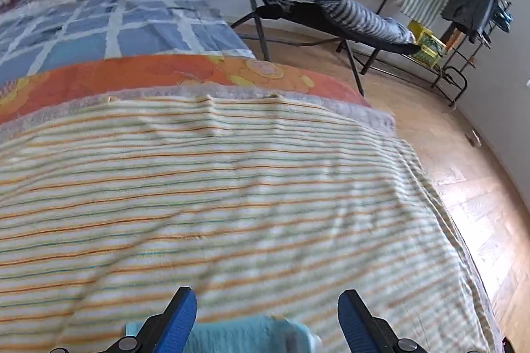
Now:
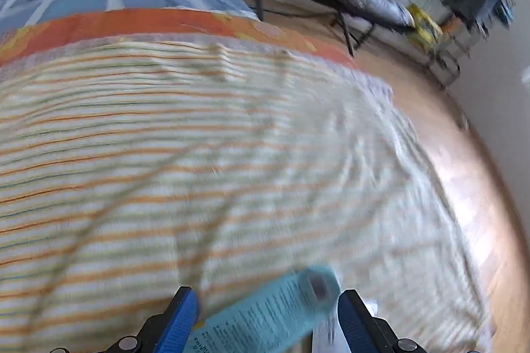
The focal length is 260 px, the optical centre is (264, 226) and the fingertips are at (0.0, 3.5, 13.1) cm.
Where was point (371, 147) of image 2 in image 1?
[369, 189]
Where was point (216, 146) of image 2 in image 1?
[200, 211]
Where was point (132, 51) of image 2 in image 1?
[120, 111]
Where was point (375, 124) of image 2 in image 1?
[373, 163]
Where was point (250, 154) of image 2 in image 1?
[235, 215]
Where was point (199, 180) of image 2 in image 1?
[182, 247]
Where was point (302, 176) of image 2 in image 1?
[289, 233]
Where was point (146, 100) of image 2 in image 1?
[133, 165]
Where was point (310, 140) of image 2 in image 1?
[301, 192]
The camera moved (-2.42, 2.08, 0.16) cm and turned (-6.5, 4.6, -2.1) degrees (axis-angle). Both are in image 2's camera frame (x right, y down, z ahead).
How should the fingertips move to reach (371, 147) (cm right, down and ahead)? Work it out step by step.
In image 1: (369, 189)
Lens distortion: too large to triangulate
Depth by eye ≈ 24.2 cm
Right of the camera ≈ 11.0 cm
Down from the camera ≈ -8.2 cm
Offset = (right, down, depth) − fingertips = (11.0, -8.2, 24.2) − (0.0, 3.5, 13.1) = (11.0, -11.7, 11.1) cm
Between the fingers? no
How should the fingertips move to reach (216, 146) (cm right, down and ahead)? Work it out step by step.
In image 1: (200, 211)
Lens distortion: small
Corrected for the turn = (200, 211) rotated by (6.5, -4.6, 2.1) degrees = (177, 178)
Disparity in x = 177 − 216 = -39 px
Pixels from centre = 177 − 264 = -87 px
Depth = (focal length × move right − pixels from centre × move ahead) ÷ disparity = (260 × (-2.42) − (-87) × 0.16) ÷ (-39) = (-629.2 − (-13.92)) ÷ (-39) = -615.28 ÷ (-39) = 15.8 cm
Right of the camera ≈ -3.1 cm
Down from the camera ≈ -5.1 cm
Offset = (right, down, depth) − fingertips = (-3.1, -5.1, 15.8) − (0.0, 3.5, 13.1) = (-3.1, -8.6, 2.7) cm
Between the fingers? no
